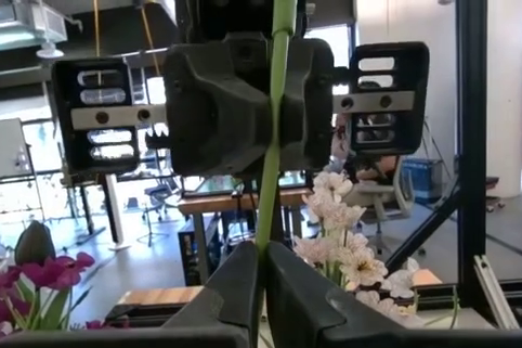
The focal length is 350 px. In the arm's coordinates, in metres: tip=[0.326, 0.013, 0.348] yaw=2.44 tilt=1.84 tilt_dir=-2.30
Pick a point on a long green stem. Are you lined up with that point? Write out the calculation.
Long green stem: pixel (274, 129)
Going straight down, the gripper lands at: (261, 259)
Offset right in the image ≈ 0.009 m
Offset up in the image ≈ 0.011 m
Image right, in the arm's axes = (cos(yaw), sin(yaw)) = (cos(2.44), sin(2.44)) = (-0.764, 0.645)
Image up, in the arm's axes = (-sin(yaw), cos(yaw)) = (-0.645, -0.764)
Move = offset right · image right + offset up · image up = 0.009 · (-0.764, 0.645) + 0.011 · (-0.645, -0.764) = (-0.014, -0.003) m
Target = tip + move = (0.326, 0.013) + (-0.014, -0.003) = (0.312, 0.010) m
Length of the move = √((-0.014)² + (-0.003)²) = 0.014 m
Lined up (within 0.02 m)? 0.014 < 0.02, so yes
